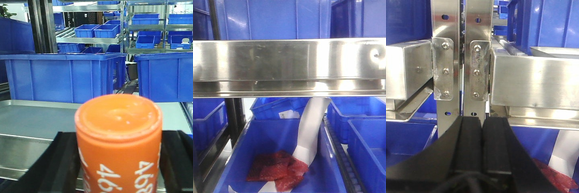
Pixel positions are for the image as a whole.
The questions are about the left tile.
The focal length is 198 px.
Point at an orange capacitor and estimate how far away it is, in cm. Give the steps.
Location: (118, 121)
Edges: (77, 143), (160, 143)
Size in pixels = 160 - 77 = 83 px
Physical size ≈ 4.0 cm
Distance = focal length * physical size / size in pixels = 198 * 4.0 / 83 = 9.5 cm
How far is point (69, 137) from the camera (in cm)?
10.3
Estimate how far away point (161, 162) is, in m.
0.102
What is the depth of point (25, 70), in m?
0.637
